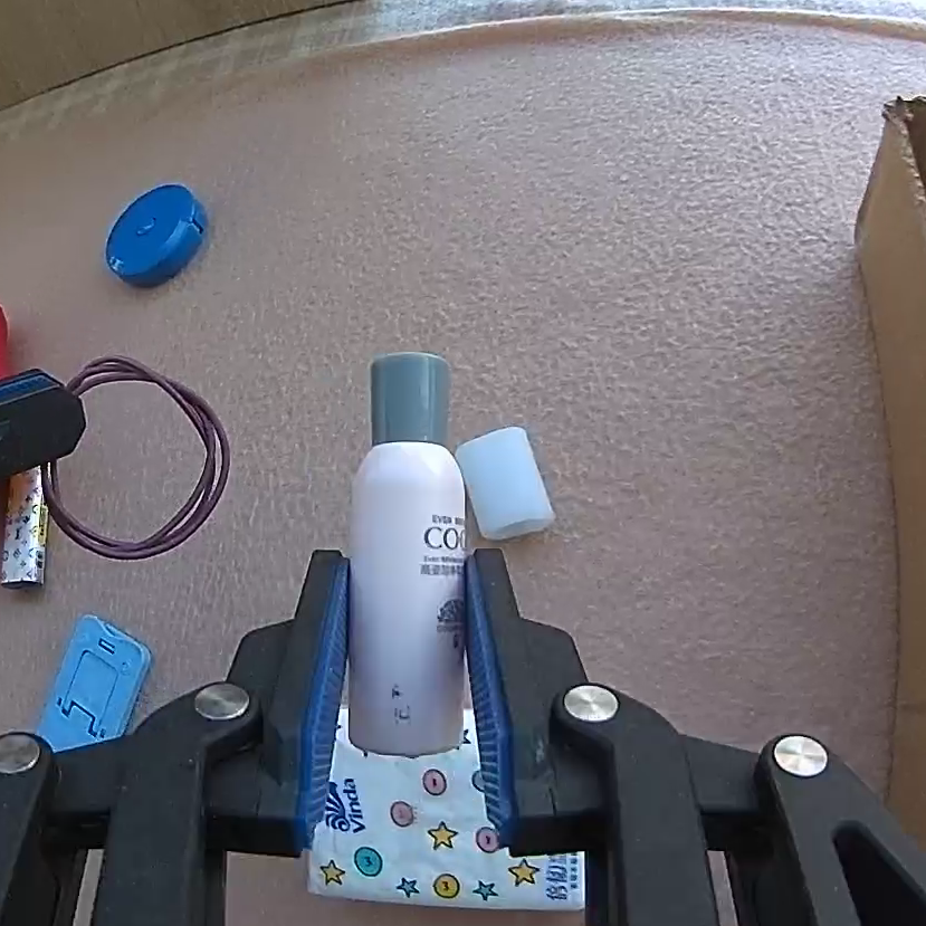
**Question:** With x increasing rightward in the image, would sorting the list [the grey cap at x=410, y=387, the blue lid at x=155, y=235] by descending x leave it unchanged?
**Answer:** yes

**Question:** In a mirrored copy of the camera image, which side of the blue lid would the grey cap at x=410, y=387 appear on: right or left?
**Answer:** left

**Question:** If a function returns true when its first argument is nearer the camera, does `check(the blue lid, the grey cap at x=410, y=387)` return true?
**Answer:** no

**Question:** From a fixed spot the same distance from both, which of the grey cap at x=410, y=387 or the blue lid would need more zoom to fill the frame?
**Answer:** the grey cap

